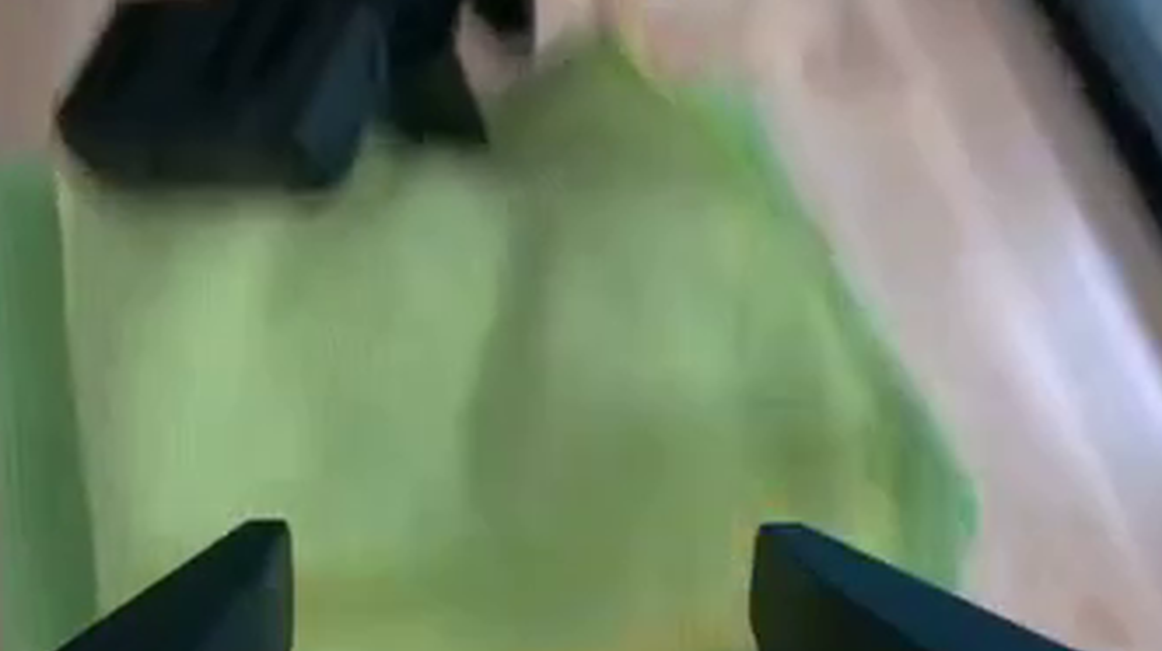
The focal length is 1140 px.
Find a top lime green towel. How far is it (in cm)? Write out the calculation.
Position in the image: (516, 362)
Edges: (3, 511), (869, 326)
Span in pixels = √((869 - 3)² + (511 - 326)²) = 886 px
True span ≈ 18.9 cm
Depth = focal length · true span / span in pixels = 1140 · 18.9 / 886 = 24.3 cm
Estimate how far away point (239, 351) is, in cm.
21.1
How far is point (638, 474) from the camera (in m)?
0.215
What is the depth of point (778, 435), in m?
0.222
